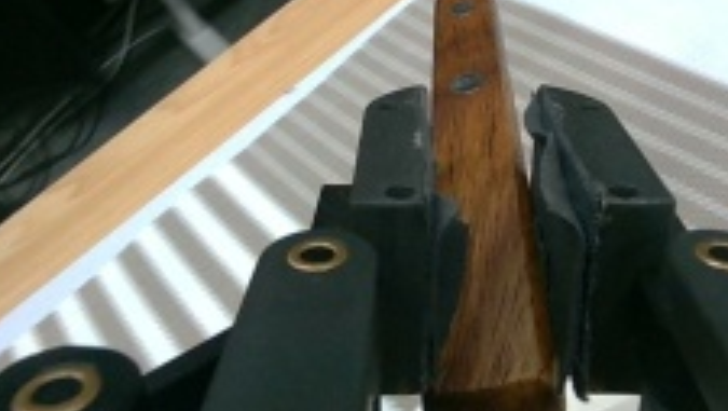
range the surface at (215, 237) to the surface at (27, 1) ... 132.6 cm
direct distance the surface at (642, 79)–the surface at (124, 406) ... 26.2 cm
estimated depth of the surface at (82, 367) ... 6.8 cm
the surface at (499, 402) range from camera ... 8.5 cm
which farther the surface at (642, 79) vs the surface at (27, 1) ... the surface at (27, 1)
